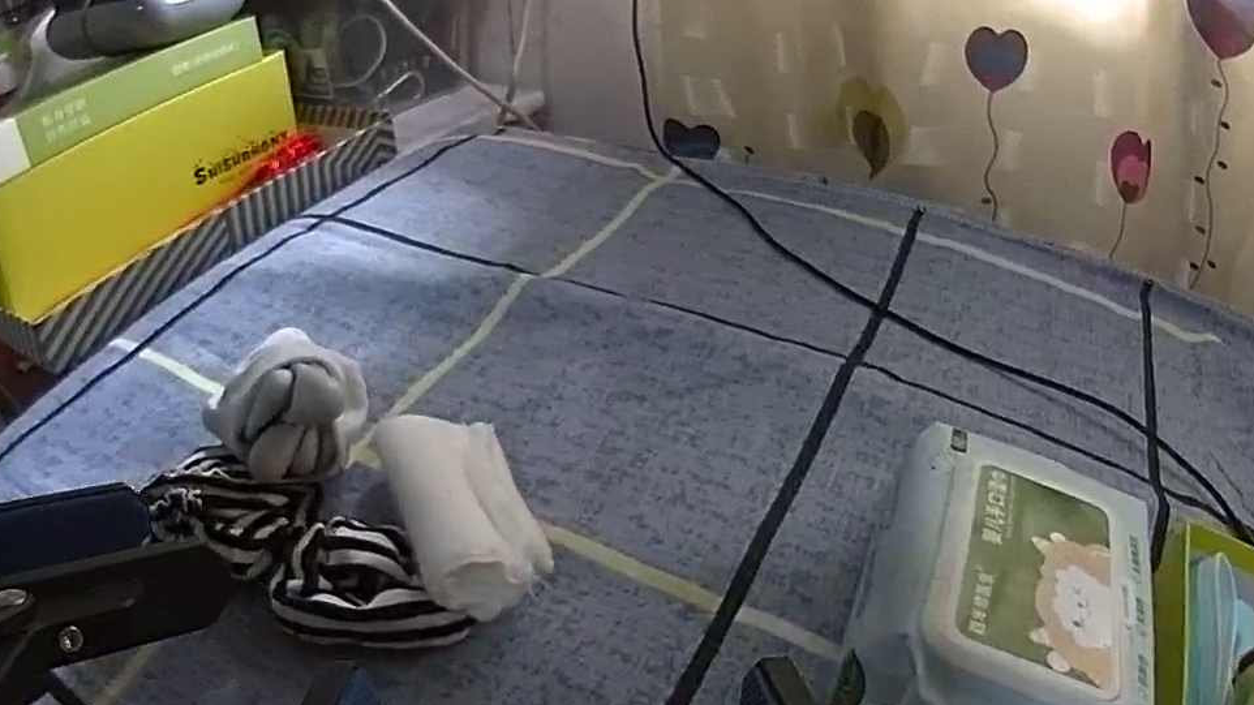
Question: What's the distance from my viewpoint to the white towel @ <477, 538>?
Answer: 25.2 centimetres.

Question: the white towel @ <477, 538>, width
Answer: 4.1 centimetres.

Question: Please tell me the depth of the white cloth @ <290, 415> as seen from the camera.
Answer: 28.6 centimetres.

